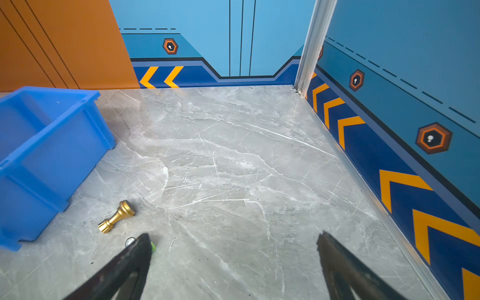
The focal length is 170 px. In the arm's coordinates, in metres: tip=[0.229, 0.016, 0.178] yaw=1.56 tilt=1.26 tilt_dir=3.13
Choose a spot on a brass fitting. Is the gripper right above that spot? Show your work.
Brass fitting: pixel (117, 215)
Going straight down, the gripper lands at: (231, 288)
Offset right in the picture ≈ -0.176 m
Offset up in the picture ≈ 0.082 m
Picture right, in the arm's axes = (cos(yaw), sin(yaw)) = (cos(1.56), sin(1.56)) = (0.011, 1.000)
Picture up, in the arm's axes = (-sin(yaw), cos(yaw)) = (-1.000, 0.011)
Move = offset right · picture right + offset up · picture up = -0.176 · (0.011, 1.000) + 0.082 · (-1.000, 0.011) = (-0.084, -0.175) m
Goal = tip + move = (0.229, 0.016) + (-0.084, -0.175) = (0.145, -0.159) m
Length of the move = √((-0.084)² + (-0.175)²) = 0.194 m
Lined up (within 0.02 m)? 0.194 ≥ 0.02, so no
